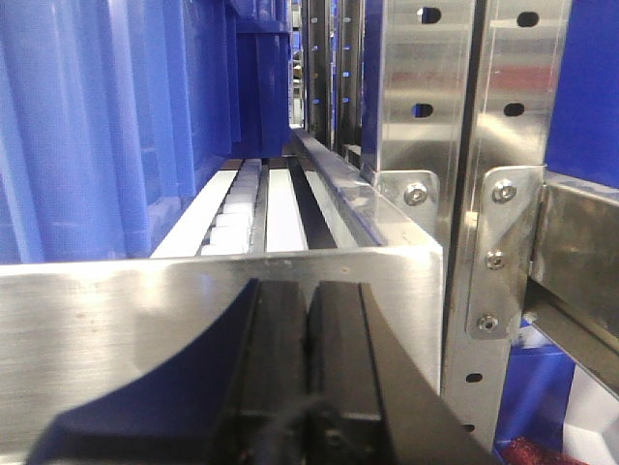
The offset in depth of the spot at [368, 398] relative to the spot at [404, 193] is -21 centimeters.
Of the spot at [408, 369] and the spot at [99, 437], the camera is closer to the spot at [99, 437].
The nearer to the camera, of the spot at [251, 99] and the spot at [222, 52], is the spot at [222, 52].
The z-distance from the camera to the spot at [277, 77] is 61 centimeters.
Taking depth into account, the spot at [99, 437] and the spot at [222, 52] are 38 centimeters apart.
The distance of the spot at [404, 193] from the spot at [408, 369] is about 21 centimeters.
